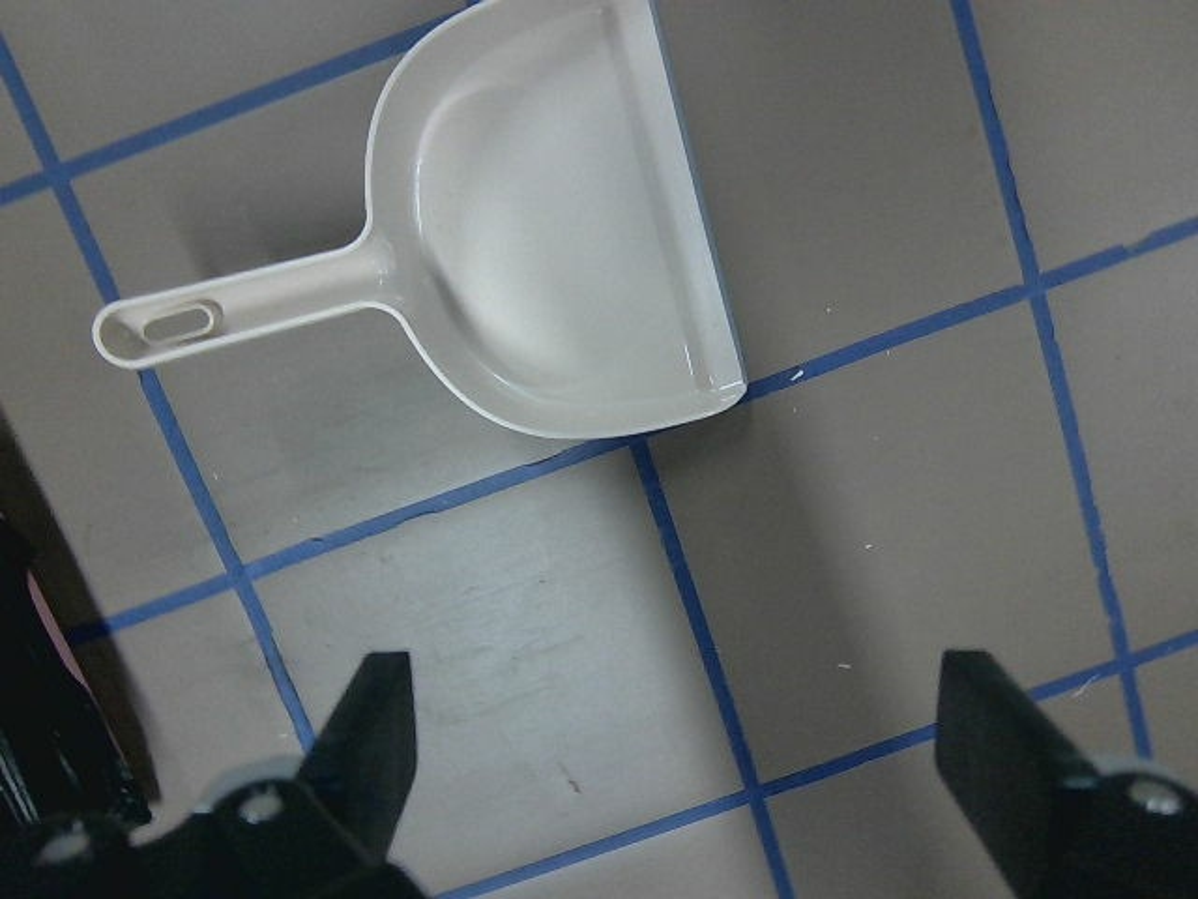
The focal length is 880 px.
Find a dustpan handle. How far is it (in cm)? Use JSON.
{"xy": [152, 328], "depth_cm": 39.5}
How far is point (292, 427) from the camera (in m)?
0.49
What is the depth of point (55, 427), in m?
0.48
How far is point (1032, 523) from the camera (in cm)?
51.7
